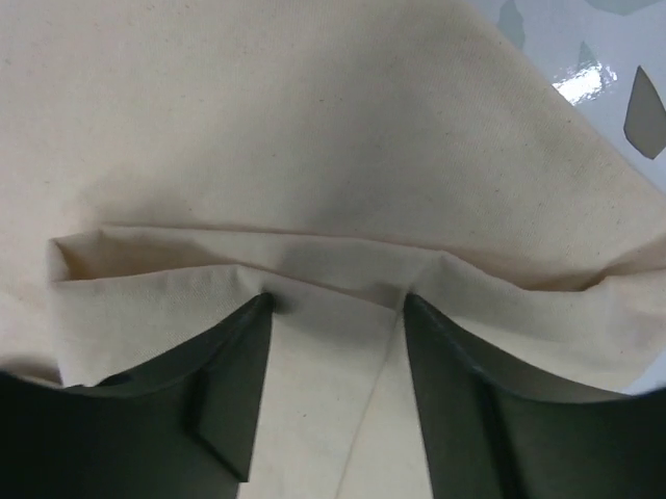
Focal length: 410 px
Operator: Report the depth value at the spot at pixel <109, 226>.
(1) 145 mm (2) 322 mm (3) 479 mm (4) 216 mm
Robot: 1
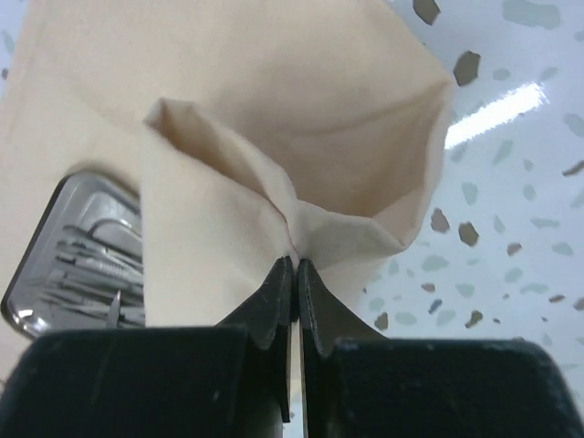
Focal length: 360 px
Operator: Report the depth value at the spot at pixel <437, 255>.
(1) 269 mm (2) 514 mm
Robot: 1
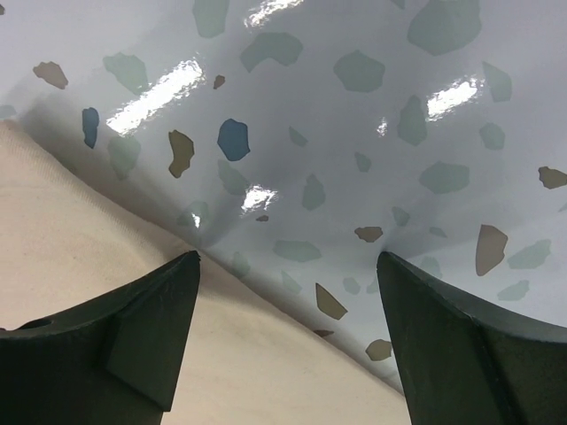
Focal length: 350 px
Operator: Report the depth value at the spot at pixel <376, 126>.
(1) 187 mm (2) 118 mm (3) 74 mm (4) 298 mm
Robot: 2
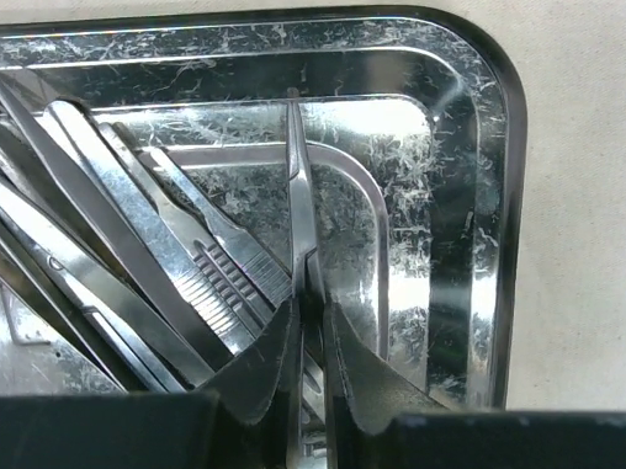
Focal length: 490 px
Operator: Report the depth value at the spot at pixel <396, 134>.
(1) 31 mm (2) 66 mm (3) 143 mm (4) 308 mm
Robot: 3
